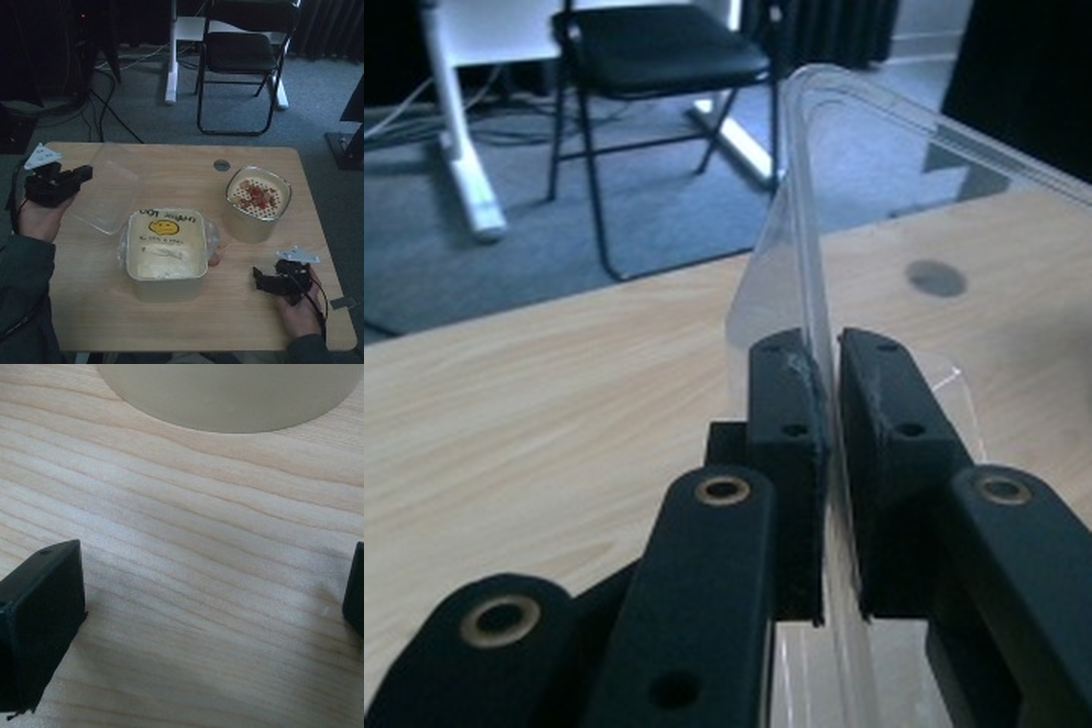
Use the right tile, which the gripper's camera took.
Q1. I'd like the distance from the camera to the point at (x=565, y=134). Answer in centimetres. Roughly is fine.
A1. It's 193cm away.

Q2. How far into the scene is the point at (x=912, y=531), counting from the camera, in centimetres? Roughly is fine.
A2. Estimated at 8cm.

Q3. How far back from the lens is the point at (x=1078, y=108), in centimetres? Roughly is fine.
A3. 135cm or so.

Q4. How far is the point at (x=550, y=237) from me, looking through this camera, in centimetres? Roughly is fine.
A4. The point at (x=550, y=237) sits about 156cm away.

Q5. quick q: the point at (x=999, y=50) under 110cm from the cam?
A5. Nope

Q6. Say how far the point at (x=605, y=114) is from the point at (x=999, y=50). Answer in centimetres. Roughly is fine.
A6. Roughly 118cm in a straight line.

